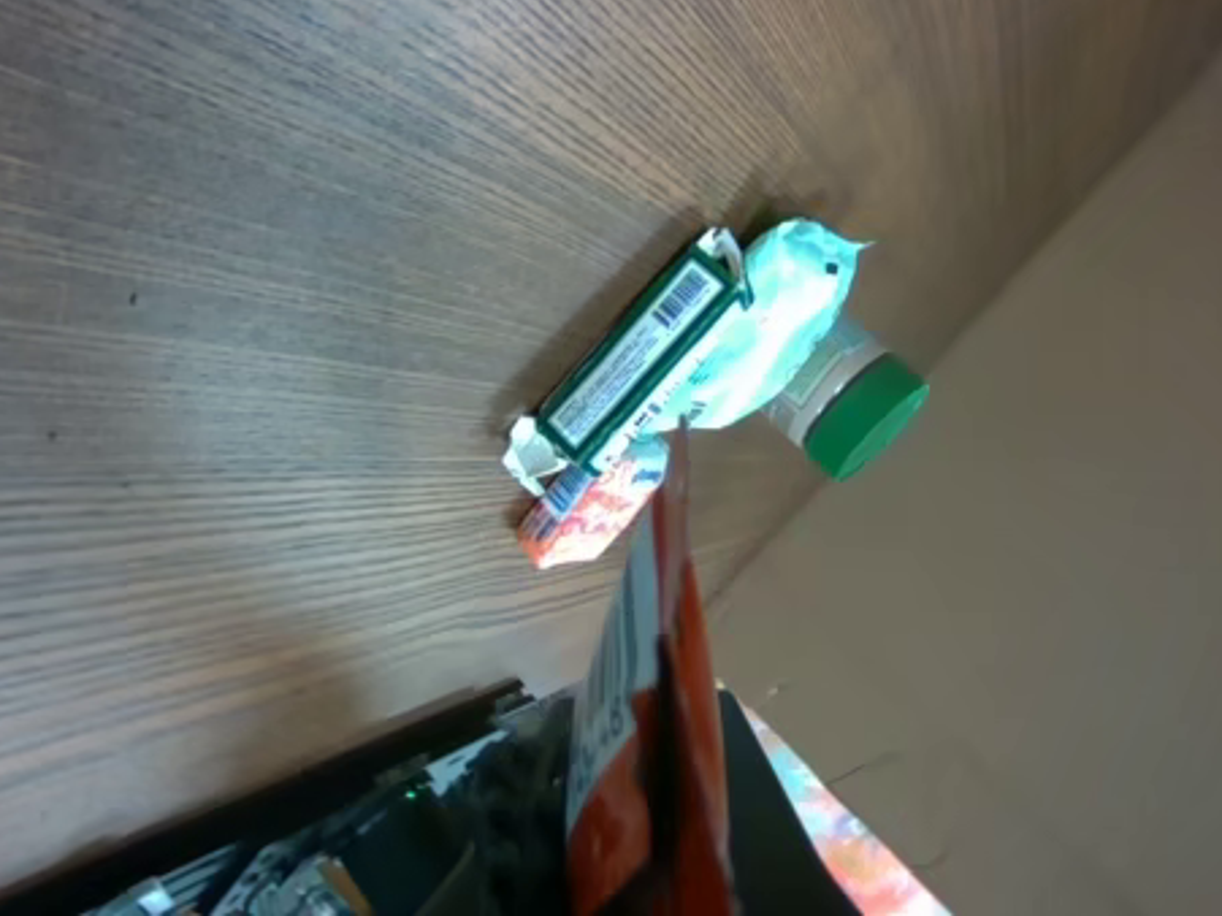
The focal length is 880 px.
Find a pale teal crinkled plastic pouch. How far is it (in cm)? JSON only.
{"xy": [800, 261], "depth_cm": 35.8}
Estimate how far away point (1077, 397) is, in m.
0.81
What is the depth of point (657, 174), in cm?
28.6
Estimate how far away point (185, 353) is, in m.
0.20
